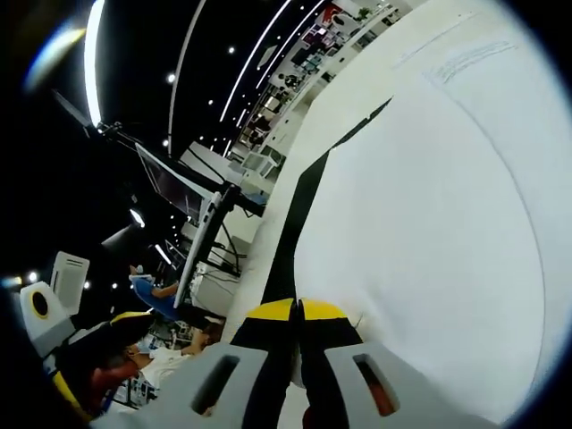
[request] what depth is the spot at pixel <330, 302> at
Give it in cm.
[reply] Approximately 13.5 cm.
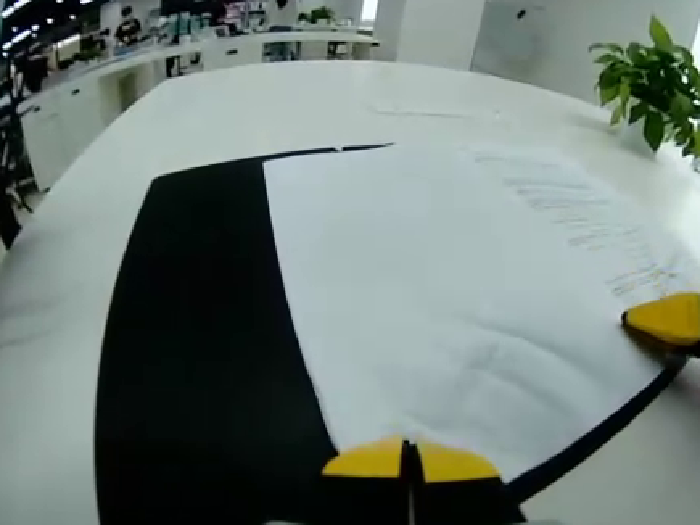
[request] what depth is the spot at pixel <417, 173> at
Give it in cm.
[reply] Approximately 28.3 cm.
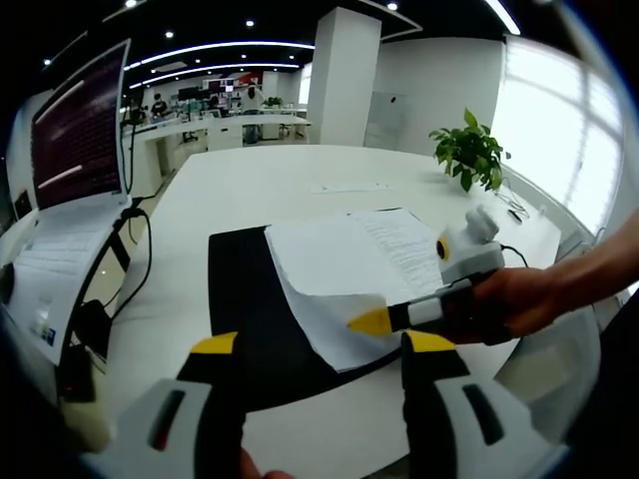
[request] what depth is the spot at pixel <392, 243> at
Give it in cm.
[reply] Approximately 39.8 cm.
